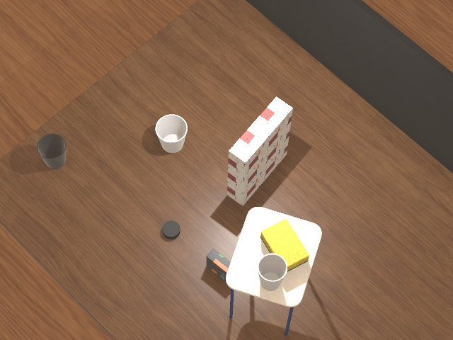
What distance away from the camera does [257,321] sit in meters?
2.695

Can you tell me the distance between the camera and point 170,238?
2785 millimetres

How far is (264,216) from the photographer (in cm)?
251.7

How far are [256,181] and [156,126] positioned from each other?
314mm

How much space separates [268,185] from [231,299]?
0.422 meters

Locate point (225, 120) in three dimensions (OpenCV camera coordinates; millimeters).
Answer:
(-3, -140, 2955)

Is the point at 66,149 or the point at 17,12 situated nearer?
the point at 66,149

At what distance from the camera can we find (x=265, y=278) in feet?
8.017

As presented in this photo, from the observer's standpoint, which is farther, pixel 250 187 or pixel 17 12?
pixel 17 12

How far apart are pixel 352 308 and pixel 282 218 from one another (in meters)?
0.369

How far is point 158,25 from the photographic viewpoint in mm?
4218

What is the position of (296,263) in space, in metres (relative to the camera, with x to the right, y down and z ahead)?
(0.163, 0.217, 2.431)

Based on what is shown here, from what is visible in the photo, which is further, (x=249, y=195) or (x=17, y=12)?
(x=17, y=12)

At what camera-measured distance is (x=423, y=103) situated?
9.059 feet

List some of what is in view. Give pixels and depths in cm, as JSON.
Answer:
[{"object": "box", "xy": [217, 263], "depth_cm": 269.0}, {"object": "cap", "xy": [170, 229], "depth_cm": 278.5}]

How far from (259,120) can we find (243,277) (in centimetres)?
43.2

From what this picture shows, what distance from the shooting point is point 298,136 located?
293.6 centimetres

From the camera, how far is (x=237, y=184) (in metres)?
2.745
